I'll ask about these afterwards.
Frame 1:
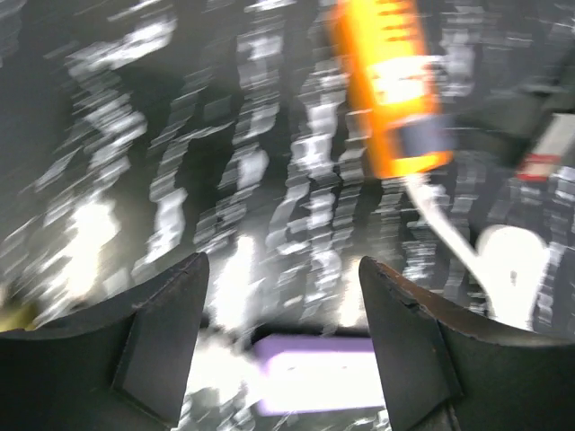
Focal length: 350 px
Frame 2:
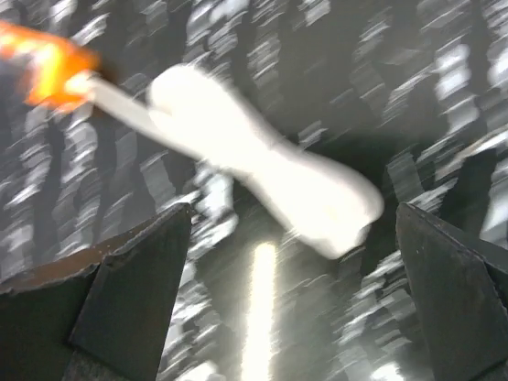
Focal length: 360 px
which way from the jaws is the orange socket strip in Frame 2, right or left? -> left
